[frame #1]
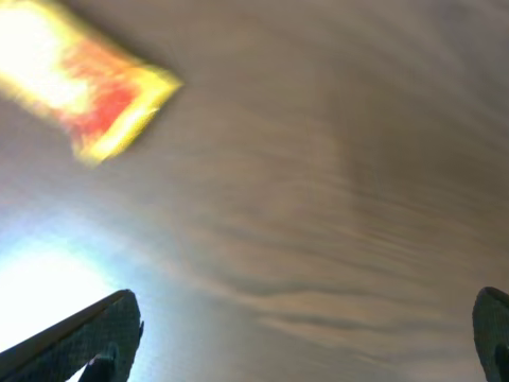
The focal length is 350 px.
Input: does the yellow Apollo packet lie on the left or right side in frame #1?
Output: left
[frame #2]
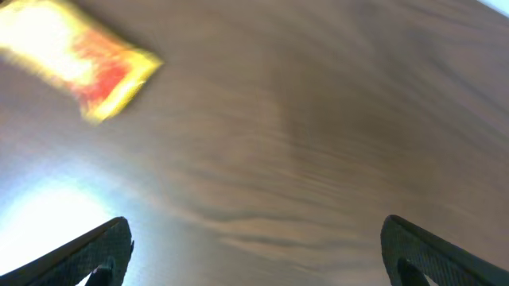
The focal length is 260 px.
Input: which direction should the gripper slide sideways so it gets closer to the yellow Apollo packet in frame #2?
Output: left
